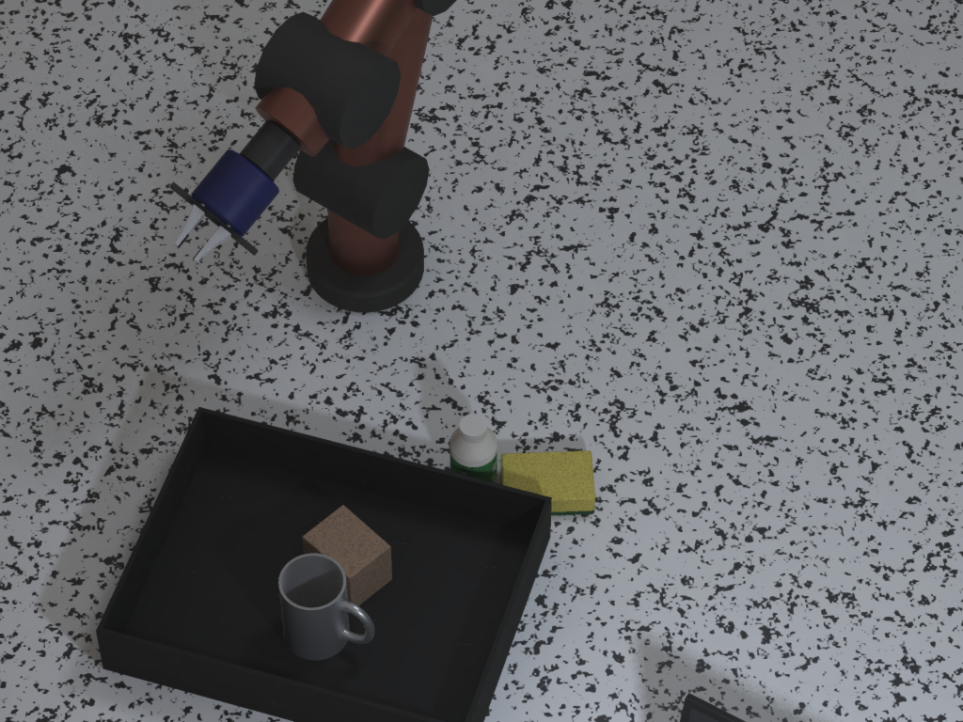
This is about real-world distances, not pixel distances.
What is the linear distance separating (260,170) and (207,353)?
39.0cm

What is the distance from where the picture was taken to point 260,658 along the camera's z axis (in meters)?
3.170

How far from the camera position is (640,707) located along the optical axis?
123.54 inches

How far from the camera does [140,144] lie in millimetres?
3607

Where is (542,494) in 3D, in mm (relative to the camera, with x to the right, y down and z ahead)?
(66, 145, 3261)

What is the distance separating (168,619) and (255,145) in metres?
0.515

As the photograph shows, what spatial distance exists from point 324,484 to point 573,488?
27.3cm

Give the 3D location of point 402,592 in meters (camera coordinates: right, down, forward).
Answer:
(-0.084, 0.247, 3.220)

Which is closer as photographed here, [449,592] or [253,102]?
[449,592]

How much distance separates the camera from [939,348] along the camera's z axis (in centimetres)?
342.2

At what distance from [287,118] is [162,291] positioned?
1.491ft

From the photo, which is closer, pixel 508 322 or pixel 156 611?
pixel 156 611

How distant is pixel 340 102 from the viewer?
3067 millimetres

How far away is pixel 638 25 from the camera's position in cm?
372.5

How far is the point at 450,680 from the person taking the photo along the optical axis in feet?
10.349

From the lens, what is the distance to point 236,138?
3.613m

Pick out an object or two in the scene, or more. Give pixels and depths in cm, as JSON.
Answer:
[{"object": "box", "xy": [353, 553], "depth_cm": 317.3}, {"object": "bottle", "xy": [474, 448], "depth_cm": 323.3}]
